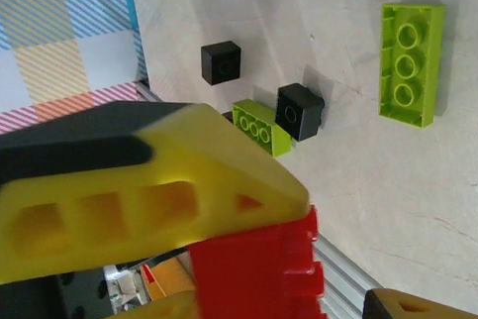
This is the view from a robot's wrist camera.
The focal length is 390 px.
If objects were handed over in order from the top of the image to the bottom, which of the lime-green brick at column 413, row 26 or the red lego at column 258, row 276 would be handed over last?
the red lego

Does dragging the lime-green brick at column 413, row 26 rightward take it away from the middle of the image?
yes

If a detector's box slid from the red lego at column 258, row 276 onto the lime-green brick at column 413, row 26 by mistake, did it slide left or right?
right

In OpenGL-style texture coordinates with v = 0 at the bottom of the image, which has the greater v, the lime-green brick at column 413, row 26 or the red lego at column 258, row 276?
the lime-green brick

